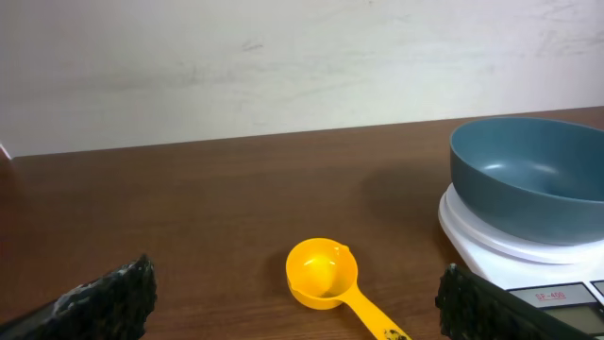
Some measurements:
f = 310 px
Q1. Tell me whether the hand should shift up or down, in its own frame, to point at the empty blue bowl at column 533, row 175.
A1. down

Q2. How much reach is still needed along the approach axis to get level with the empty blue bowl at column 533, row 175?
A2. 25 cm

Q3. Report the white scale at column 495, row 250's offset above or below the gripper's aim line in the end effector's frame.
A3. down: 12 cm

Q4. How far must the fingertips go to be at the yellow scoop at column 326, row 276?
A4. 21 cm

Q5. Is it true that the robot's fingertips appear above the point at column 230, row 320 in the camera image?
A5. yes

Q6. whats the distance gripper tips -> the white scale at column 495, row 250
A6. 27 cm

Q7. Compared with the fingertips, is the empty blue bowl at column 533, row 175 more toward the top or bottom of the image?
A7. top

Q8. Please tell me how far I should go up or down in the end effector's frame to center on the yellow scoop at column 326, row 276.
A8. down: 15 cm

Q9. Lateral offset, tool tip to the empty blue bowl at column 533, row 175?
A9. right: 27 cm

